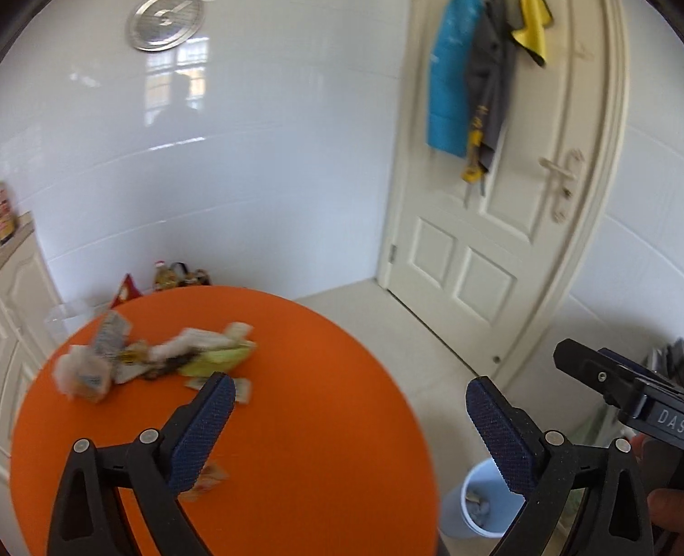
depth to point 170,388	319mm.
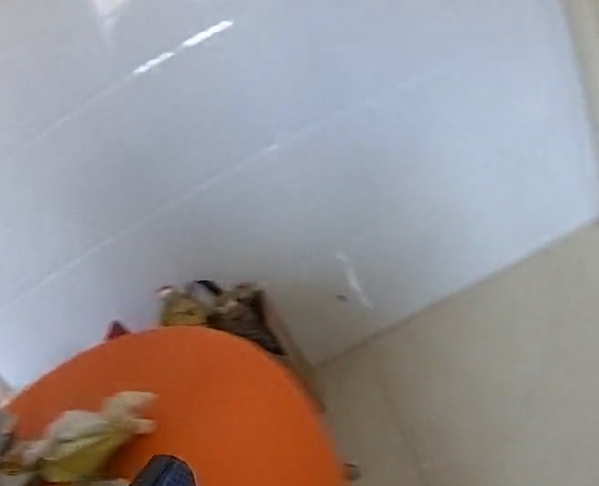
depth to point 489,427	1073mm.
